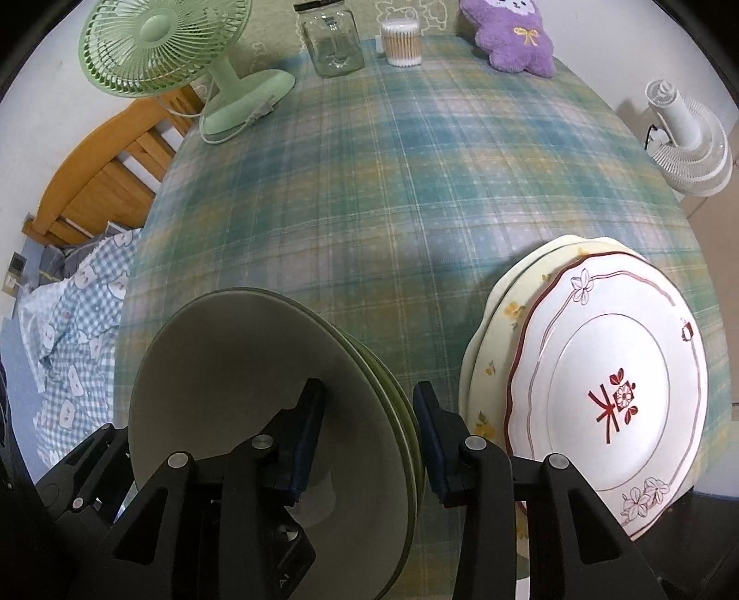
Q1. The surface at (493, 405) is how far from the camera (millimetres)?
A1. 122

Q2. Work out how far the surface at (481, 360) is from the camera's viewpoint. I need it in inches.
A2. 5.2

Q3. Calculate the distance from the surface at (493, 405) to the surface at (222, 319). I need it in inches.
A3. 4.9

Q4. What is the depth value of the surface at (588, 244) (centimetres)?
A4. 13.7

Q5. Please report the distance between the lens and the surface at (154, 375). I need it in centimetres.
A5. 9.9

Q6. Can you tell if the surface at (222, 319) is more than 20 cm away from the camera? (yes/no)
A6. no

